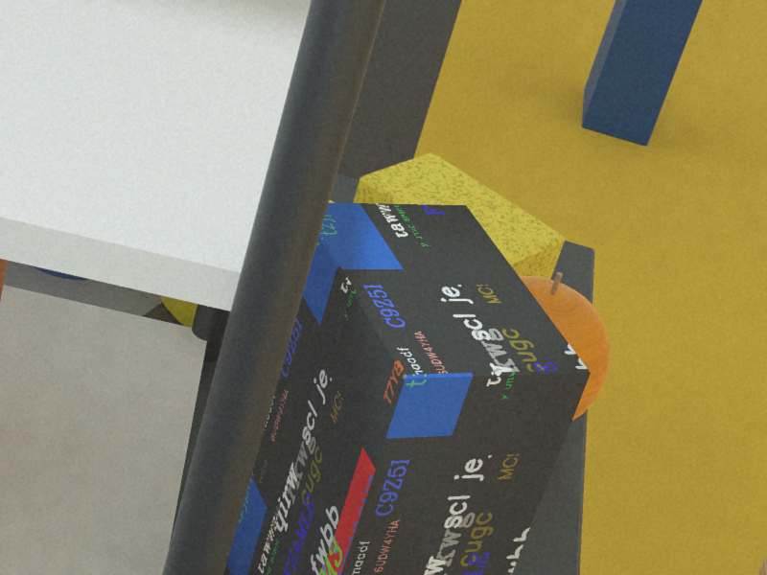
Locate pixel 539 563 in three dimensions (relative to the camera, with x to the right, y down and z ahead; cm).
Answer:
(6.1, 10.8, 71.5)

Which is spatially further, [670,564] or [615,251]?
[615,251]

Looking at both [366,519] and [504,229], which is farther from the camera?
[504,229]

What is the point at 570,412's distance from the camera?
0.566 meters

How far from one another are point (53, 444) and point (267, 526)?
0.344ft

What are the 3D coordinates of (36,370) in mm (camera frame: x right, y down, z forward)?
(-136, 32, 716)

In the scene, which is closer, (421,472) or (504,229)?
(421,472)

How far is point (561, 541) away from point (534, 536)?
11 mm

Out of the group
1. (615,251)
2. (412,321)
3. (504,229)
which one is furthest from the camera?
(615,251)

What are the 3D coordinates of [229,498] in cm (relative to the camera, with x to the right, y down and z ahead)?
(-3.6, 5.0, 43.1)

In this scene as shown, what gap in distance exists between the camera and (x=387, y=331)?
21.55 inches

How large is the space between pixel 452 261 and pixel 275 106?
0.131 m

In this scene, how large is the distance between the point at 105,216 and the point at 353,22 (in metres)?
0.081

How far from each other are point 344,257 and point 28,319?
0.699 ft

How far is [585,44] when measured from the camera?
3577mm

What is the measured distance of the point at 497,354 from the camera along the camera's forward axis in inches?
21.75

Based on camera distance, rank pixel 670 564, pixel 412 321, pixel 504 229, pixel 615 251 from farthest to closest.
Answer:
pixel 615 251, pixel 670 564, pixel 504 229, pixel 412 321

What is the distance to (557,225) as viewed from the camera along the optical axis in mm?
2918

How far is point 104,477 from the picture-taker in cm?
67.3

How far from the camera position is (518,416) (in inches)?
21.96

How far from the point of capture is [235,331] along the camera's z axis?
1.338ft

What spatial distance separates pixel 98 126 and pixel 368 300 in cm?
13.9

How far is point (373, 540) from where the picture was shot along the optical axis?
566 mm
